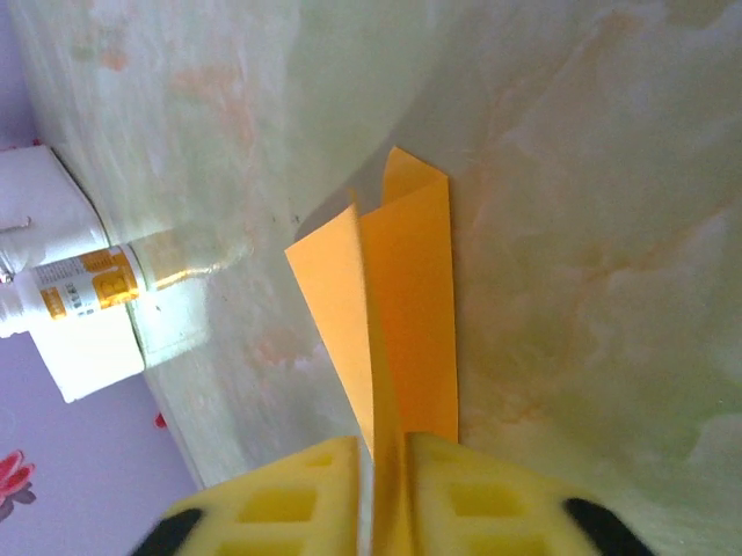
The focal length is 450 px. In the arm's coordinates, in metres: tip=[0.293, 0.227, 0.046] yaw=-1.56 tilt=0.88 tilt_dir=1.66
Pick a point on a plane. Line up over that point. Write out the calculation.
Plane: at (406, 291)
Going straight down, the gripper lands at: (487, 381)
Gap right in the image ≈ -0.019 m
Gap up in the image ≈ 0.022 m
Image right, in the arm's axes = (cos(yaw), sin(yaw)) = (cos(-1.56), sin(-1.56)) = (0.011, -1.000)
Image up, in the arm's axes = (-sin(yaw), cos(yaw)) = (1.000, 0.011)
Move = gap right × image right + gap up × image up = -0.019 × (0.011, -1.000) + 0.022 × (1.000, 0.011) = (0.022, 0.019) m
New position = tip + move = (0.293, 0.227) + (0.022, 0.019) = (0.315, 0.246) m
Length of the move = √(0.022² + 0.019²) = 0.029 m
Lined up before moving (within 0.02 m)? 0.029 ≥ 0.02, so no
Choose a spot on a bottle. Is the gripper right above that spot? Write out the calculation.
Bottle: at (81, 284)
Going straight down, the gripper lands at: (487, 381)
Gap right in the image ≈ -0.345 m
Gap up in the image ≈ -0.091 m, after correcting for the viewing angle (in raw pixels, the point is above the landing spot)
Image right, in the arm's axes = (cos(yaw), sin(yaw)) = (cos(-1.56), sin(-1.56)) = (0.011, -1.000)
Image up, in the arm's axes = (-sin(yaw), cos(yaw)) = (1.000, 0.011)
Move = gap right × image right + gap up × image up = -0.345 × (0.011, -1.000) + (-0.091) × (1.000, 0.011) = (-0.095, 0.344) m
New position = tip + move = (0.293, 0.227) + (-0.095, 0.344) = (0.198, 0.571) m
Length of the move = √((-0.095)² + 0.344²) = 0.357 m
Lined up (within 0.02 m)? 0.357 ≥ 0.02, so no
